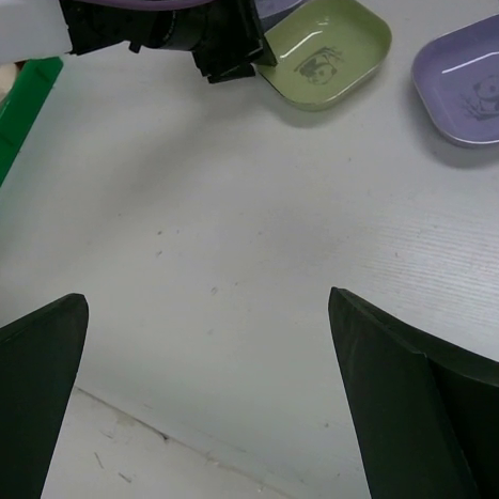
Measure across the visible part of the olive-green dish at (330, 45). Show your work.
True size ≈ 13.8 cm
Edges: (275, 87), (372, 13)
Size in the image = √((372 - 275)² + (87 - 13)²) = 122 px
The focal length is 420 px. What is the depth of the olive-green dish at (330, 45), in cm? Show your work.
Depth = focal length × true size / size in the image = 420 × 13.8 / 122 = 47.5 cm
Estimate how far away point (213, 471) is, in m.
0.41
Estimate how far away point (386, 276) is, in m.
0.41
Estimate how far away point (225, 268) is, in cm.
47.6
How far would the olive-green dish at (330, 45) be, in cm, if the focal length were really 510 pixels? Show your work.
Depth = focal length × true size / size in the image = 510 × 13.8 / 122 = 57.7 cm
